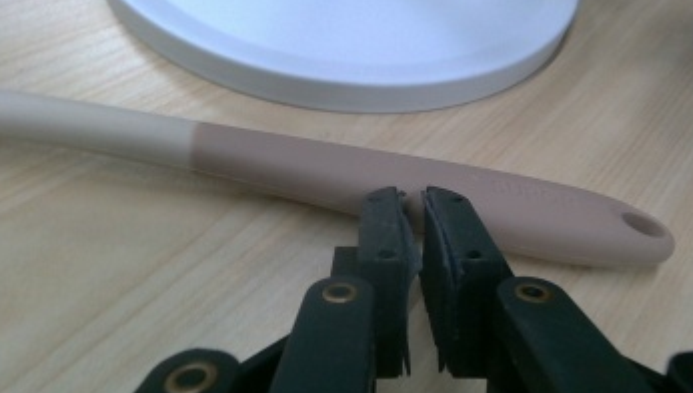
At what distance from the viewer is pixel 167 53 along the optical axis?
0.14m

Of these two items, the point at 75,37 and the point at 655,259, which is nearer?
the point at 655,259

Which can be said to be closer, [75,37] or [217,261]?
[217,261]

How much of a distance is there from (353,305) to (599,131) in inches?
4.97

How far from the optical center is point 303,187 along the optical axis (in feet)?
0.32

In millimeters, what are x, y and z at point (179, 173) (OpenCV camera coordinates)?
(-46, -6, 121)

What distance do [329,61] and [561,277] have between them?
9.2 cm

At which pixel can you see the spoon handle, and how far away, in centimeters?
(347, 171), 9.5 centimeters

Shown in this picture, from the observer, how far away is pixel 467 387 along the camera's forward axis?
97mm

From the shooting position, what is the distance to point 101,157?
0.12 m

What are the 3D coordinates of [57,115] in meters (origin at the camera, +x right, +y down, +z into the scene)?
(-0.072, -0.020, 0.112)

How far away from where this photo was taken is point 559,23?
16.1cm

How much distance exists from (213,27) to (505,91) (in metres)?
0.10

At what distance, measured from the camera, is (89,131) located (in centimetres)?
11.1

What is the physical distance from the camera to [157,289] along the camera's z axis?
4.07 inches

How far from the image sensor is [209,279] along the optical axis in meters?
0.10

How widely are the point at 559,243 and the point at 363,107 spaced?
0.237 ft

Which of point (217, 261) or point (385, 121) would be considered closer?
point (217, 261)
